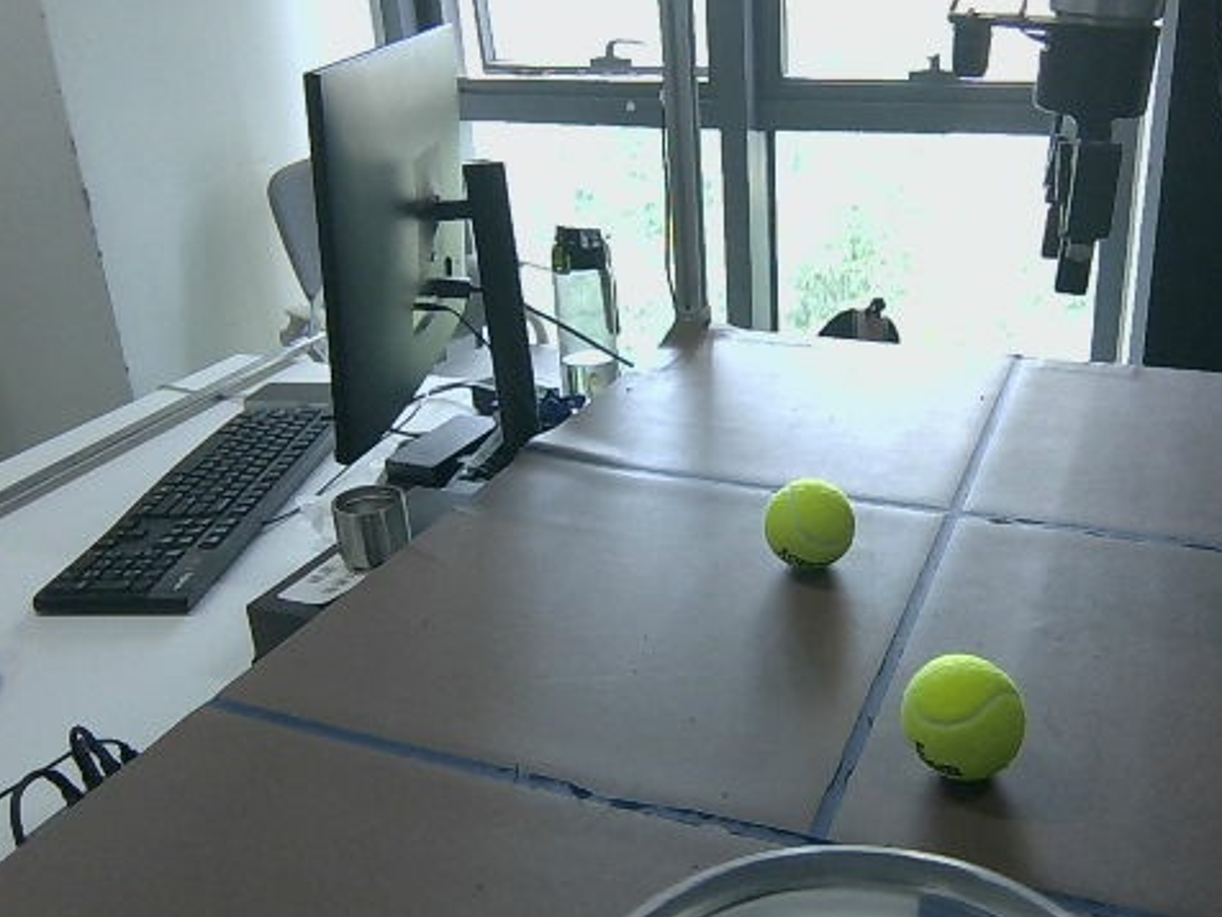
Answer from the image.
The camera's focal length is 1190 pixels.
How far does the ball at (961, 699) lie from the point of view of this shot in mm? Number only. 642
Determine the physical width of the ball at (961, 699). In mm, please. Number only. 67
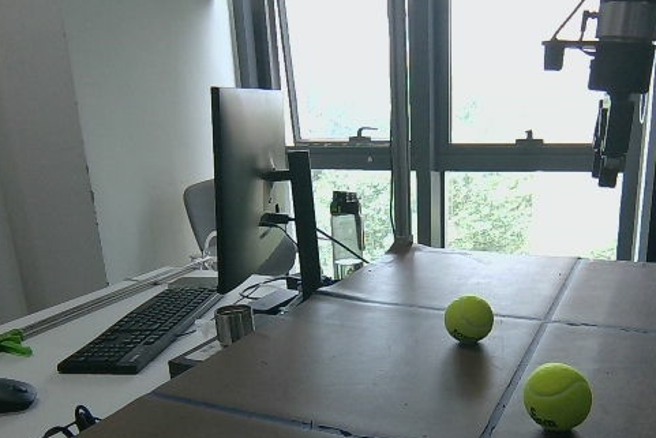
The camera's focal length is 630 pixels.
How far does the ball at (557, 392) lie from the point of view of this shot in mm? Number only. 615
